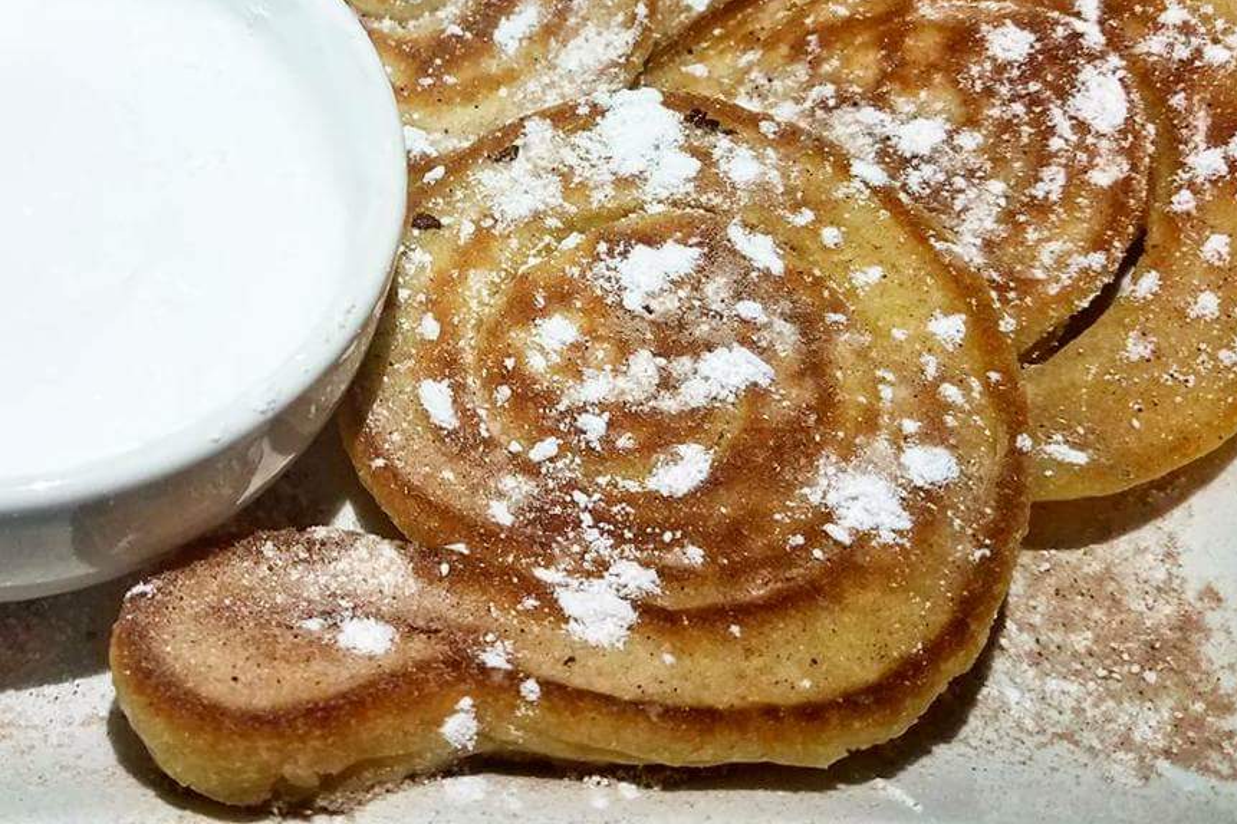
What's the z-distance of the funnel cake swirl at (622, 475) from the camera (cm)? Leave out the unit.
30.2
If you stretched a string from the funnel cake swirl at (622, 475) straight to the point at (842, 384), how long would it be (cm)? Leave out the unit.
3.0
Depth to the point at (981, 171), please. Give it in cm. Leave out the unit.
33.1
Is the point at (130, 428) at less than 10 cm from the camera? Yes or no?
no
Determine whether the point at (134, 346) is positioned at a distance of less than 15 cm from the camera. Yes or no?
no
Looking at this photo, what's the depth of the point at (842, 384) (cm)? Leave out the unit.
30.8
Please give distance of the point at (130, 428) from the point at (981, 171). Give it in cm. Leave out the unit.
11.9
